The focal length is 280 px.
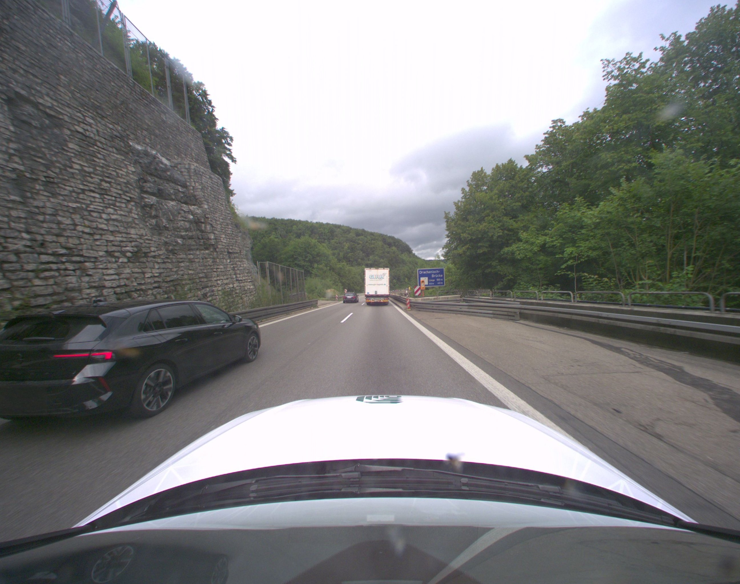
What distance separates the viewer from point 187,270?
1169 centimetres

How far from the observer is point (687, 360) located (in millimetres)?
5193

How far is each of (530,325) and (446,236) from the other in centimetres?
1525

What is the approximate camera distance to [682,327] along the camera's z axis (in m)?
5.64

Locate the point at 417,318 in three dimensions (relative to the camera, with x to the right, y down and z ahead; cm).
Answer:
(230, 152, 1501)

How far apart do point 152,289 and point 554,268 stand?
23.2 meters

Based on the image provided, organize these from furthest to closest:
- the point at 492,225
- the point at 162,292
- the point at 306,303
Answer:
the point at 306,303 → the point at 492,225 → the point at 162,292

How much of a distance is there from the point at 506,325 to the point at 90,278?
13453 mm

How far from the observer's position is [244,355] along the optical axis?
6580 mm

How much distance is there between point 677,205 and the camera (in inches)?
398

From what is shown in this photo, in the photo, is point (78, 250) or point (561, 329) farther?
point (561, 329)

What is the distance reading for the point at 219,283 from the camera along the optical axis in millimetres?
13832

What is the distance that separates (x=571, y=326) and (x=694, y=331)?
13.2ft

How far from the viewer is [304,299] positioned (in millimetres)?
28346

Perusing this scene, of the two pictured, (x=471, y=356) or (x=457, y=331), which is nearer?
(x=471, y=356)

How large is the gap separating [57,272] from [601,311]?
14.2 m

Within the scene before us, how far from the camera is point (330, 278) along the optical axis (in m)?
72.3

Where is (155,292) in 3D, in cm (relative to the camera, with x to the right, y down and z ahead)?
(-760, 8, 956)

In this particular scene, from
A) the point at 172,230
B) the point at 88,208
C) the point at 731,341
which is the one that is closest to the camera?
the point at 731,341

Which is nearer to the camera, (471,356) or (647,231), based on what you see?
(471,356)

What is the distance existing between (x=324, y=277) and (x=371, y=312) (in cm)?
5950

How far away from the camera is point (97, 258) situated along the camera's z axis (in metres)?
7.92

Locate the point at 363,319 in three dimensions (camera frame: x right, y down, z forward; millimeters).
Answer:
(-650, 1571, 15315)
